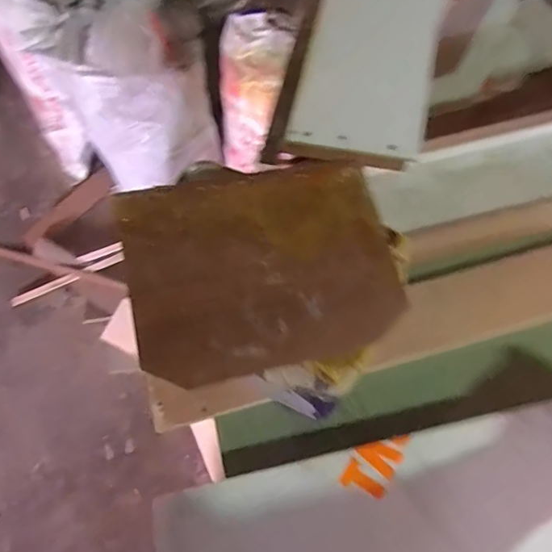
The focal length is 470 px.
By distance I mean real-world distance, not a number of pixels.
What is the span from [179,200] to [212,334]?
84mm

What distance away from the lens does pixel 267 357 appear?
26.5 centimetres

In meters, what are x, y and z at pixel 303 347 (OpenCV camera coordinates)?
(0.015, 0.040, 0.267)

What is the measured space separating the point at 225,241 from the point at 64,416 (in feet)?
4.305

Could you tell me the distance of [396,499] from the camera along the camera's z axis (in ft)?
1.449

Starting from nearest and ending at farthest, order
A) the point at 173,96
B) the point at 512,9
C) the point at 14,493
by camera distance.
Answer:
the point at 512,9 < the point at 173,96 < the point at 14,493

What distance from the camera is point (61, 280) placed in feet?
4.982

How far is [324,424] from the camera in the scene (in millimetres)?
511

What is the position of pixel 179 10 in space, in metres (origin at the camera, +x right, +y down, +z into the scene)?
(-0.237, -0.655, 1.150)

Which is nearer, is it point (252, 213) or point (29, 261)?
point (252, 213)

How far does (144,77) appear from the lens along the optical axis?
1046mm

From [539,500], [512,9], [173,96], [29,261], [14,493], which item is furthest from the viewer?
[29,261]

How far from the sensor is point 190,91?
1.212m

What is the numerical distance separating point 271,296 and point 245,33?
1080 millimetres

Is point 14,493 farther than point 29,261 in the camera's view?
No

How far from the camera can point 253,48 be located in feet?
3.869

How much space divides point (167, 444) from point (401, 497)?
0.983 m

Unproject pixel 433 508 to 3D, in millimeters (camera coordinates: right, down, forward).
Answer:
(145, 212, 438)

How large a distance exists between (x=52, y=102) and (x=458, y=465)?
5.044 ft

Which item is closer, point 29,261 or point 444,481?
point 444,481

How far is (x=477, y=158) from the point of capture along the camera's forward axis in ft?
2.021

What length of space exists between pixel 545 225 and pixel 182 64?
2.982 feet

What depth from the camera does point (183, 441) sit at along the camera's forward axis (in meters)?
1.301
